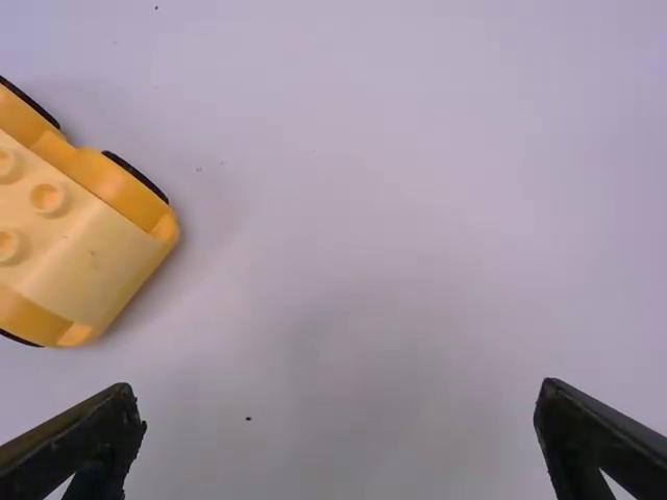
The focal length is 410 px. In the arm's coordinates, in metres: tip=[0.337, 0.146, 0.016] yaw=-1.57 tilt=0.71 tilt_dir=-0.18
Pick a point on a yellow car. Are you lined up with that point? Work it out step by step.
Yellow car: at (89, 228)
Going straight down, the gripper lands at: (314, 387)
Gap right in the picture ≈ -0.068 m
Gap up in the picture ≈ 0.046 m
Picture right, in the arm's axes = (cos(yaw), sin(yaw)) = (cos(-1.57), sin(-1.57)) = (0.001, -1.000)
Picture up, in the arm's axes = (-sin(yaw), cos(yaw)) = (1.000, 0.001)
Move = gap right × picture right + gap up × picture up = -0.068 × (0.001, -1.000) + 0.046 × (1.000, 0.001) = (0.046, 0.068) m
New position = tip + move = (0.337, 0.146) + (0.046, 0.068) = (0.383, 0.214) m
Distance to move = √(0.046² + 0.068²) = 0.082 m
Lined up (within 0.02 m)? 0.082 ≥ 0.02, so no
